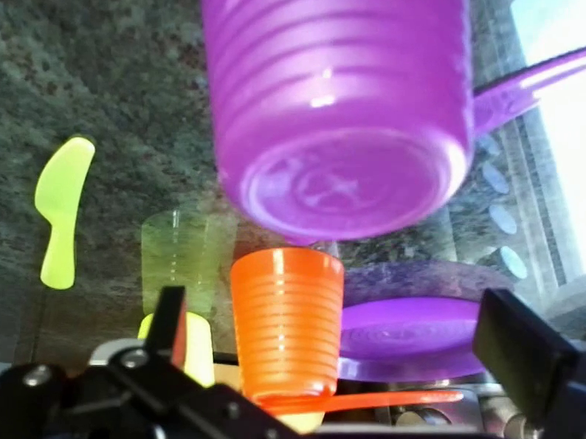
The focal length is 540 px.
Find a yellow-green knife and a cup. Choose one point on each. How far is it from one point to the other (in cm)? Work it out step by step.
Yellow-green knife: pixel (59, 212), depth ≈ 30.3 cm
Cup: pixel (336, 94), depth ≈ 10.3 cm
Difference across the image ≈ 11.6 cm
Depth difference = 30.3 - 10.3 = 20.0 cm
Distance = √(difference across the image² + depth difference²) = √(11.6² + 20.0²) = 23.1 cm
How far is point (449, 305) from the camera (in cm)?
39.8
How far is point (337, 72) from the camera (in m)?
0.104
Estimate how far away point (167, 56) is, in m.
0.199
